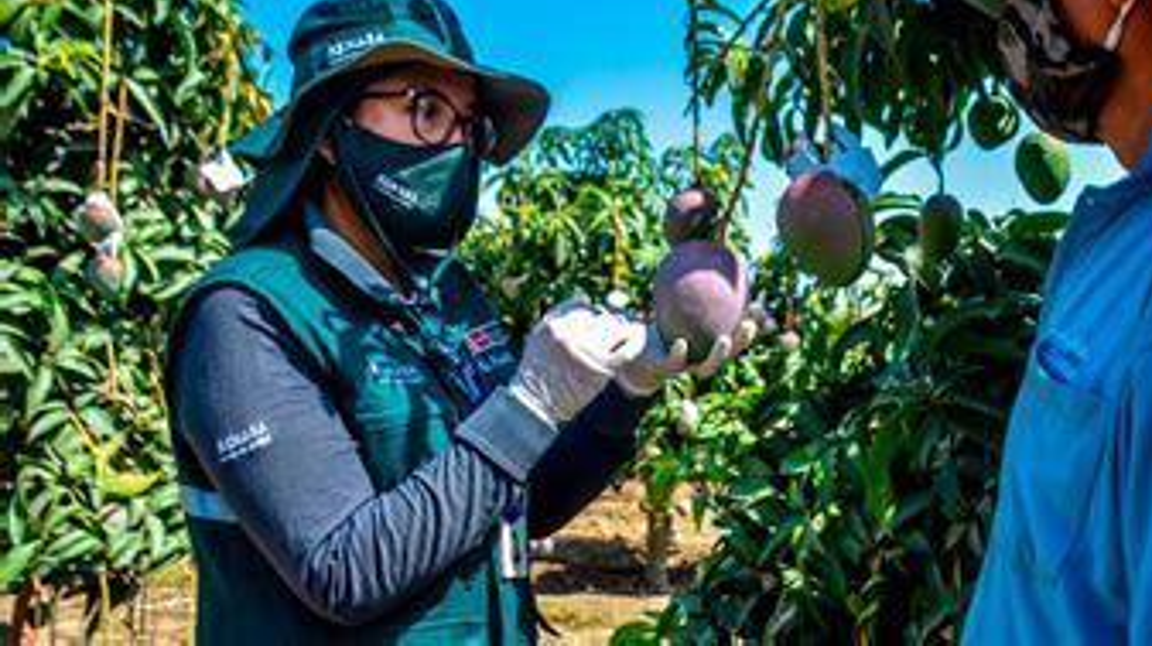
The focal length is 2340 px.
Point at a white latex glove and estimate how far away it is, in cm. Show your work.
Position in the image: (675, 353)
Edge pixels: (617, 374), (757, 333)
Apparent size = sqrt((757 - 617)^2 + (374 - 333)^2) = 146 px
Real size: about 17.4 cm
Depth = focal length * real size / apparent size = 2340 * 17.4 / 146 = 278.9 cm
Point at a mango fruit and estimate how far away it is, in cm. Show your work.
Position in the image: (699, 295)
Edge pixels: (688, 360), (709, 240)
Apparent size = sqrt((709 - 688)^2 + (360 - 240)^2) = 122 px
Real size: about 13.2 cm
Depth = focal length * real size / apparent size = 2340 * 13.2 / 122 = 253.2 cm
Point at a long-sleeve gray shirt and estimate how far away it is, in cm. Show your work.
Position in the image: (329, 476)
Edge pixels: (176, 422), (582, 507)
Apparent size = sqrt((582 - 176)^2 + (507 - 422)^2) = 415 px
Real size: about 43.8 cm
Depth = focal length * real size / apparent size = 2340 * 43.8 / 415 = 247.0 cm
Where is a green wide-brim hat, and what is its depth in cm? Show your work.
Position in the image: (333, 83)
Edge pixels: (234, 145), (470, 46)
Apparent size = sqrt((470 - 234)^2 + (145 - 46)^2) = 256 px
Real size: about 29.9 cm
Depth = focal length * real size / apparent size = 2340 * 29.9 / 256 = 273.3 cm
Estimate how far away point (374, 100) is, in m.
2.739
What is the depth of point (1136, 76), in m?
1.875
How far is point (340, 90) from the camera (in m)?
2.730
